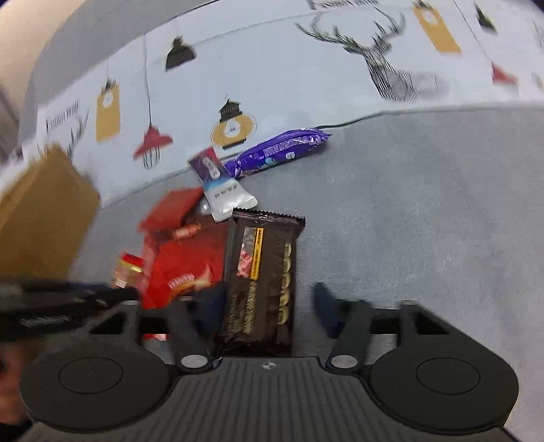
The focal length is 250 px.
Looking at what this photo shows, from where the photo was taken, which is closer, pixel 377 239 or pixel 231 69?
pixel 377 239

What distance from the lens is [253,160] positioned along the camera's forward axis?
25.8 cm

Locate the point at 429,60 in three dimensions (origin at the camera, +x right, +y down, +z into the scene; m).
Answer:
(0.245, -0.262, 0.270)

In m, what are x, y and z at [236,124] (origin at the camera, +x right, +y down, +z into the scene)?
(-0.047, -0.140, 0.318)

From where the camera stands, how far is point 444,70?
26.4 cm

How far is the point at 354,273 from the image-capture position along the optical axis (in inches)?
6.47

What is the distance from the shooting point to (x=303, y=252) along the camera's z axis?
0.188 meters

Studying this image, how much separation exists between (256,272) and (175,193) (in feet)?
0.550

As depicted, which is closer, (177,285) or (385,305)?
(385,305)

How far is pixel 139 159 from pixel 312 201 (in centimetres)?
28.8

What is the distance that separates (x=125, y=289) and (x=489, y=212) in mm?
313

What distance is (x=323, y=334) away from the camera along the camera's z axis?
14.3 cm

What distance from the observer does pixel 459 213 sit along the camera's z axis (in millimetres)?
162

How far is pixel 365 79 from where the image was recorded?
288 millimetres

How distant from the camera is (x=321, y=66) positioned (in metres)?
0.301

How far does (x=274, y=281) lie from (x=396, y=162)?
168 millimetres

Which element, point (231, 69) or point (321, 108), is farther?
point (231, 69)

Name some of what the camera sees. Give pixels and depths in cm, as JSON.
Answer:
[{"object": "purple packet", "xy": [282, 148], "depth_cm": 25.3}, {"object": "dark brown chocolate bar", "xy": [265, 279], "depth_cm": 14.0}]
